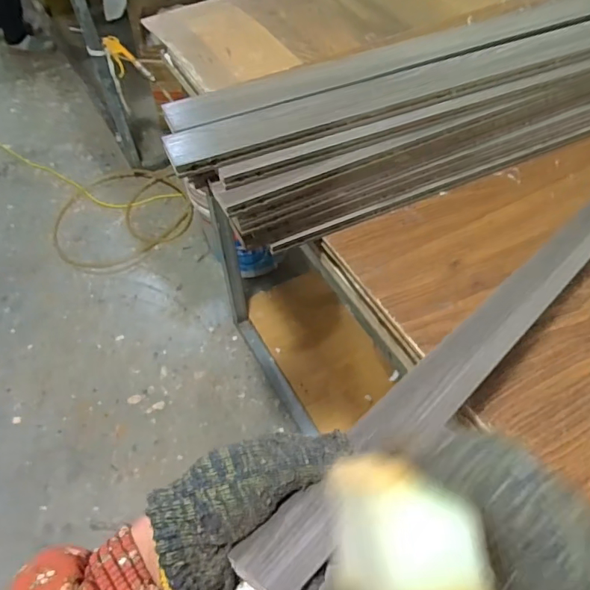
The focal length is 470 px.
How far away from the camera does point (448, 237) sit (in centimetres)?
54.7

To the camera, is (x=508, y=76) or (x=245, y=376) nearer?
(x=508, y=76)

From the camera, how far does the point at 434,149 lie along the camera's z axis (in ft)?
1.765

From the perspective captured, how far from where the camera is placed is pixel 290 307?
148.6 centimetres

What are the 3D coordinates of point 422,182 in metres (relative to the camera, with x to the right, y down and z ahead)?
(0.156, -0.137, 0.569)

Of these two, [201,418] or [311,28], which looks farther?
[201,418]

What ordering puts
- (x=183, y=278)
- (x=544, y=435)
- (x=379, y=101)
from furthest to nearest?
(x=183, y=278)
(x=379, y=101)
(x=544, y=435)

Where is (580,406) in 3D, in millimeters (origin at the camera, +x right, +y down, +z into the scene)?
(258, 101, 421)

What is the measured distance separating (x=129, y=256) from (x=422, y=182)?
1.441 metres

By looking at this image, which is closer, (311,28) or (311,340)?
(311,28)

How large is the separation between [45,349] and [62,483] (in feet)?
1.601

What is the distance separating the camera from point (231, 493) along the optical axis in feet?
0.823

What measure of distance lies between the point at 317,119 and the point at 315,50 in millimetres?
410

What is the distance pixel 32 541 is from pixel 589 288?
134.7 centimetres

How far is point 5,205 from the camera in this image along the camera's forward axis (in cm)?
203.1

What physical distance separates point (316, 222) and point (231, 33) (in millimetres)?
517

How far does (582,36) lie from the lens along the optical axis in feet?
1.864

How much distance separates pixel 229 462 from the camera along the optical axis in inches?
10.41

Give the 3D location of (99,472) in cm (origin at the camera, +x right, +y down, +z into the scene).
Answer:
(-53.8, 48.9, 128.4)

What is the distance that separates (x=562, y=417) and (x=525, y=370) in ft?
0.166

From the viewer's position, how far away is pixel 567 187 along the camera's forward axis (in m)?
0.596

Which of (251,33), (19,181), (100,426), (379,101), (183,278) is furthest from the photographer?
(19,181)

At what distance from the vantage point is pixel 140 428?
52.79 inches
